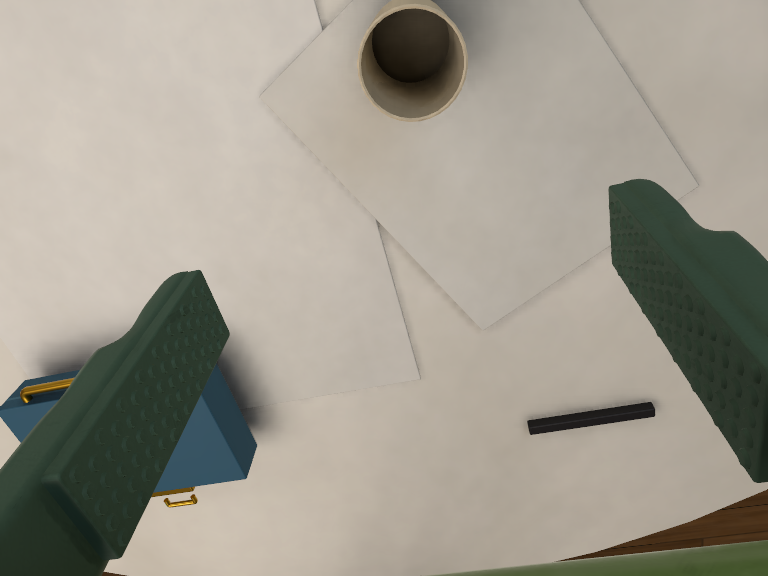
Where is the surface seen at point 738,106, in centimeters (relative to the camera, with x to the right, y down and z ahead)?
(32.0, -16.4, 50.5)

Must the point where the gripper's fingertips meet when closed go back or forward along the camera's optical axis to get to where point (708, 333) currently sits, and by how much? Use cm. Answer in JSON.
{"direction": "back", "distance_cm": 5.8}

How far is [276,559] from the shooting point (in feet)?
2.86

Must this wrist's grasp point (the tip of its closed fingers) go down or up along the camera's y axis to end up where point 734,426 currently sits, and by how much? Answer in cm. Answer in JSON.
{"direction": "down", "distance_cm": 2.7}

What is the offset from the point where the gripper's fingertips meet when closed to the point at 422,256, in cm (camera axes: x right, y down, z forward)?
(3.6, -2.8, 44.1)

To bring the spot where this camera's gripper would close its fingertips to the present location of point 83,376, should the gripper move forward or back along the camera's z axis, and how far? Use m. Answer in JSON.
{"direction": "back", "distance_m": 0.033}

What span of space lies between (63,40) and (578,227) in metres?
0.51

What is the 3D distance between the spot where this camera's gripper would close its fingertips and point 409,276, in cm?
46.3

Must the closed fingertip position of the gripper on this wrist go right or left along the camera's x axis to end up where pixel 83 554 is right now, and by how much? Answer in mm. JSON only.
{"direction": "left", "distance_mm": 56}

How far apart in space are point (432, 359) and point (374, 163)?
0.814 feet

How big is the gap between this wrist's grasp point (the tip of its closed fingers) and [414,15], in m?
0.40

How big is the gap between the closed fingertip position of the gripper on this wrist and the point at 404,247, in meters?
0.44

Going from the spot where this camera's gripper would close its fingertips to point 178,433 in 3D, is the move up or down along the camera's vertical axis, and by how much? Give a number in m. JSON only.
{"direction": "down", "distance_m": 0.038}

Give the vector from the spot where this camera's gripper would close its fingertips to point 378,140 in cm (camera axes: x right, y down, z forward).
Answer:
(-1.0, -13.4, 38.3)

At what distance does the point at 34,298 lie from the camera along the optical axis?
2.105 feet

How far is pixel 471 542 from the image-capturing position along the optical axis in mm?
830

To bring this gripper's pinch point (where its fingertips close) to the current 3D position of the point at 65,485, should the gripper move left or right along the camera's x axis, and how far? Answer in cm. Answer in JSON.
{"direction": "left", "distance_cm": 5.6}

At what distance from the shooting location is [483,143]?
527 millimetres

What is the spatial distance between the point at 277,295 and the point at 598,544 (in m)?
0.60

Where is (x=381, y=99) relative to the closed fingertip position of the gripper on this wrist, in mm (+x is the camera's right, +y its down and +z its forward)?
(-6, -128, 252)
